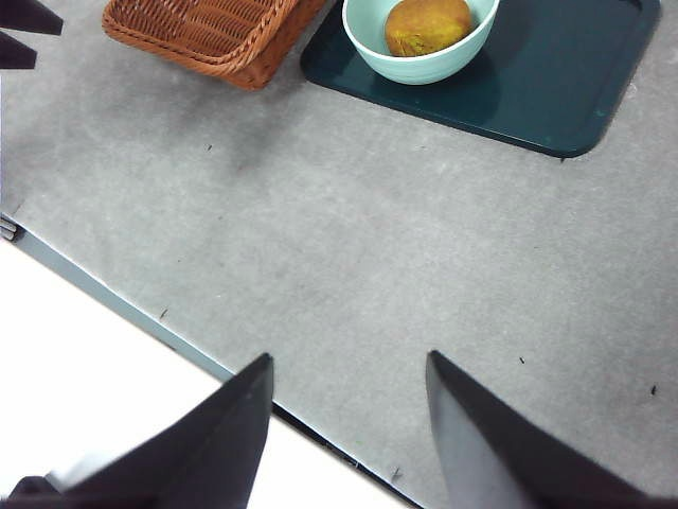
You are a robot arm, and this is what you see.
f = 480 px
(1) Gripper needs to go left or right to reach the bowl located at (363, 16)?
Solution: right
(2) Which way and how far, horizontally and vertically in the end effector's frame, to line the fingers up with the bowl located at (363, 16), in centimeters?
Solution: right by 1.3 cm and up by 11.0 cm
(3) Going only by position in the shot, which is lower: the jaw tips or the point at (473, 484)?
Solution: the point at (473, 484)
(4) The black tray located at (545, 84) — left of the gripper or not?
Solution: no
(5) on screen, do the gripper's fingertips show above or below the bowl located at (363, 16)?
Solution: below
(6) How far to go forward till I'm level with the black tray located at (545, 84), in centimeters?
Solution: 28.9 cm
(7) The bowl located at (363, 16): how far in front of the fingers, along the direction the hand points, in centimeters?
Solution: 32.9 cm
